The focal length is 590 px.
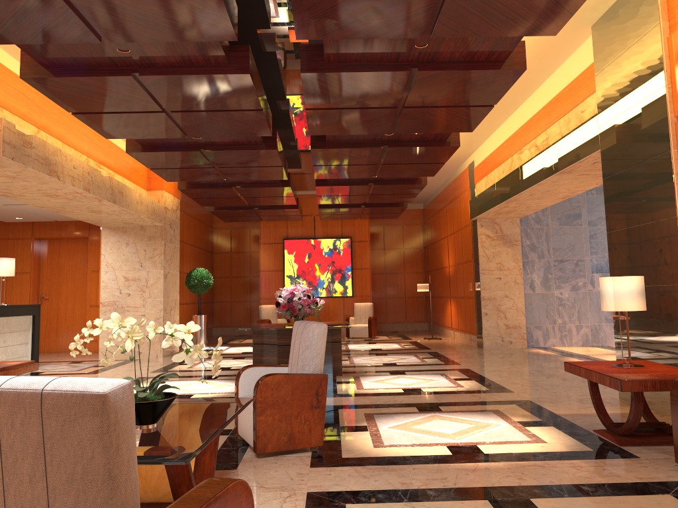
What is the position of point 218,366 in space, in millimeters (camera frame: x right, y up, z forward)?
(-663, -748, 3217)

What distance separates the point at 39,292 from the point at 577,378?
11889 mm

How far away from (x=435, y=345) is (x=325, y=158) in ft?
20.3

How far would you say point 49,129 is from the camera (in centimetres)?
809

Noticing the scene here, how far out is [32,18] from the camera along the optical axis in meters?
4.38

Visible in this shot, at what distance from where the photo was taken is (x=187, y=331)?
123 inches

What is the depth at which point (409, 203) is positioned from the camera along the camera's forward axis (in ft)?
63.9

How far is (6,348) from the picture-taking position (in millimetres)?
9794

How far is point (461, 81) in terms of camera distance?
5.88 meters

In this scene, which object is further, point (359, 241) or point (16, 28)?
point (359, 241)

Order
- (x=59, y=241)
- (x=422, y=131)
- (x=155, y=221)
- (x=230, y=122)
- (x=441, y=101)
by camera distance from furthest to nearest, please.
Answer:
(x=59, y=241) → (x=155, y=221) → (x=422, y=131) → (x=230, y=122) → (x=441, y=101)

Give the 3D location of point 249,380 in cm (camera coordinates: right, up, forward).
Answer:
(-75, -125, 489)

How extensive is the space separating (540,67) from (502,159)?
2.77m

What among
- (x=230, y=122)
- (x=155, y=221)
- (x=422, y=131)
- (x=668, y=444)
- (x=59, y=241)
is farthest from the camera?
(x=59, y=241)

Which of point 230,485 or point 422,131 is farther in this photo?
point 422,131

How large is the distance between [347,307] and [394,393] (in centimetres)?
997

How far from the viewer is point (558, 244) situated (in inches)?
496

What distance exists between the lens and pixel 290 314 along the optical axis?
8833 millimetres

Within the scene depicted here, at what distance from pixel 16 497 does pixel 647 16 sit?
6.16 m

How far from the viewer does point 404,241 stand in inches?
762

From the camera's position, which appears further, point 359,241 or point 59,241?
point 359,241

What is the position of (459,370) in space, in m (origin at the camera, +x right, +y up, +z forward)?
(1.84, -2.13, 8.97)

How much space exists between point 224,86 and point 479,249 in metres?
7.95
